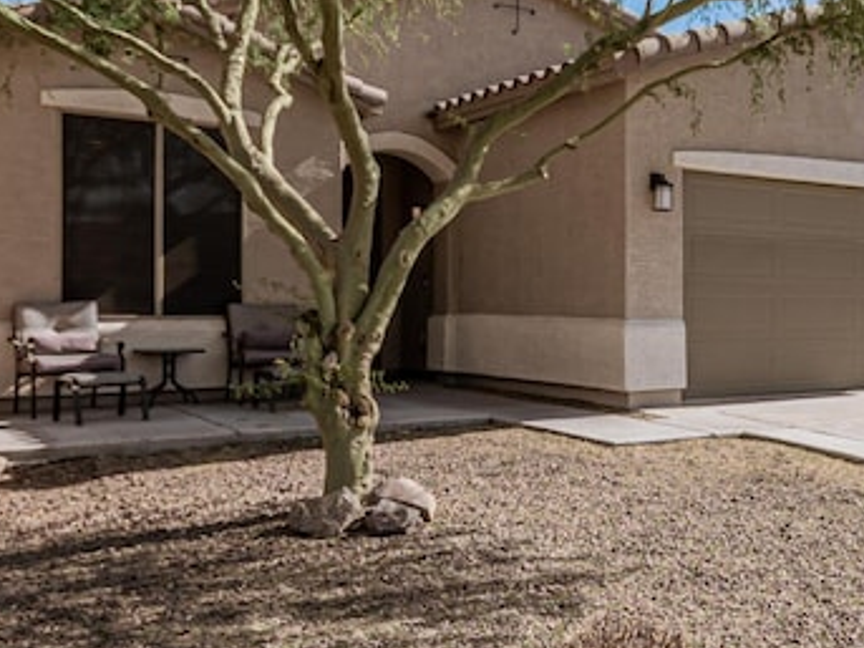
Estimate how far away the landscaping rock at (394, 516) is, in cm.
587.1
